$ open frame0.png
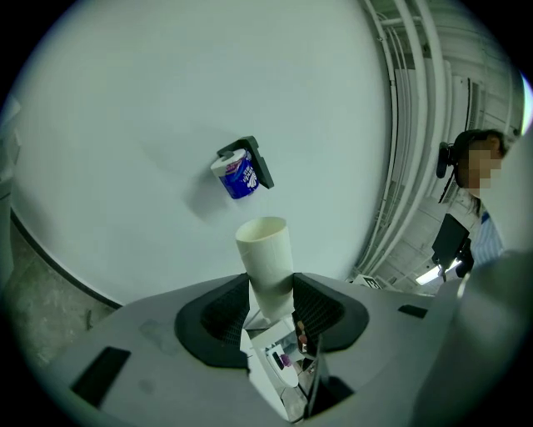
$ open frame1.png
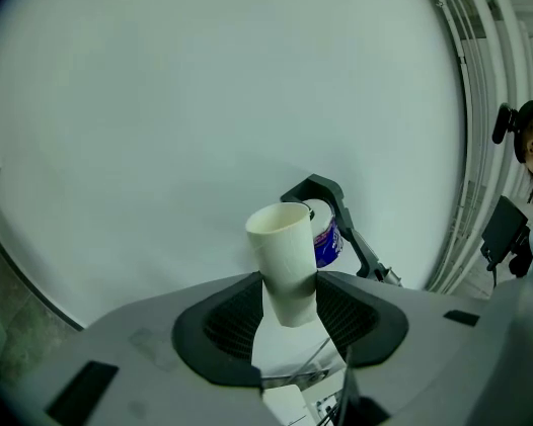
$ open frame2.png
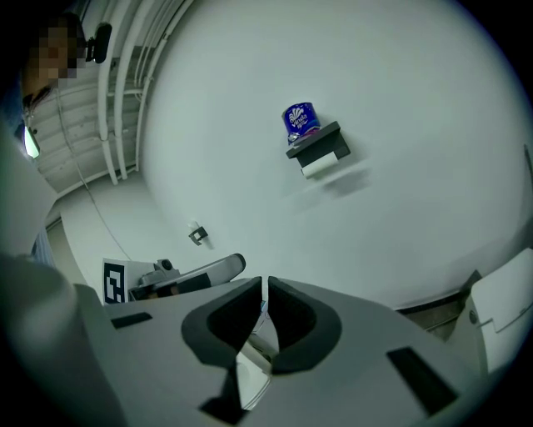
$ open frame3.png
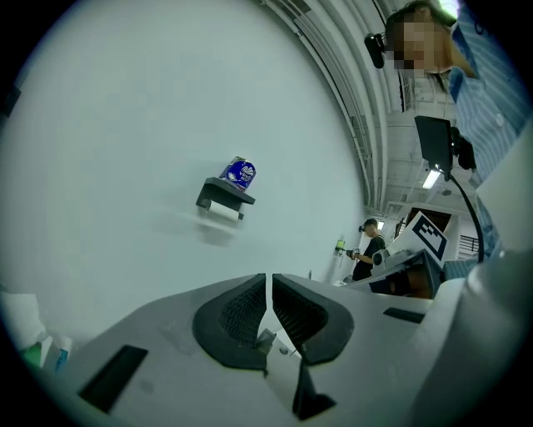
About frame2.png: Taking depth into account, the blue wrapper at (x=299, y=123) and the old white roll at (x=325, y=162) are 13 cm apart.
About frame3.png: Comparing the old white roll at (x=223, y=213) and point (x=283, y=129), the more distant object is point (x=283, y=129).
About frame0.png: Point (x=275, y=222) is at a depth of 10 cm.
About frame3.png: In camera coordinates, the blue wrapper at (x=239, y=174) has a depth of 39 cm.
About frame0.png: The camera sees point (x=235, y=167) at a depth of 28 cm.
